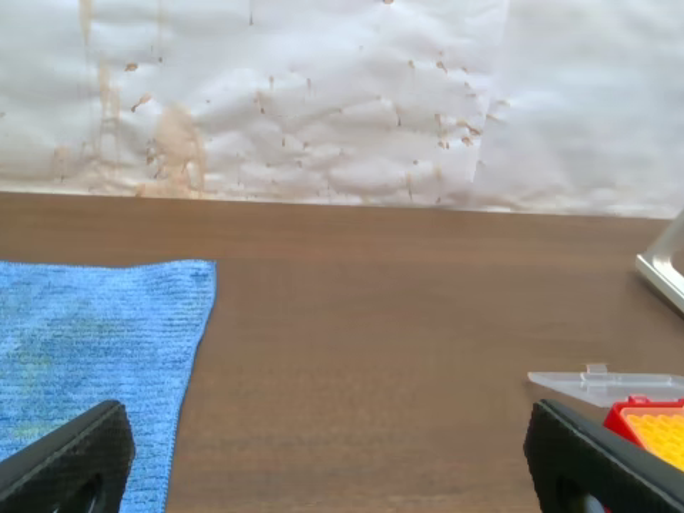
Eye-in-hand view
> Am I right that pixel (298, 220) is closer to the camera than pixel (506, 381), or not?
No
> What is the depth value of pixel (346, 492), in centimetres? Roughly is fine. Number only.
26
> I'd like to know the distance between pixel (67, 90) and pixel (258, 391). I need it in centimetres. Roughly is fine. Number only.
44
> Please report the distance between the lens and pixel (151, 309). I need it in centimetres. Roughly is fine. Number only.
38
> Could you check which is nearer to the camera, pixel (258, 391) or pixel (67, 90)?
pixel (258, 391)
> How far does pixel (364, 361) lie from the point of view of this shot, in centimetres? Roughly is fine. Number only.
36
> Tell me the distance between pixel (506, 381) and pixel (298, 220). I need it in centimetres. Roughly is fine. Number only.
31
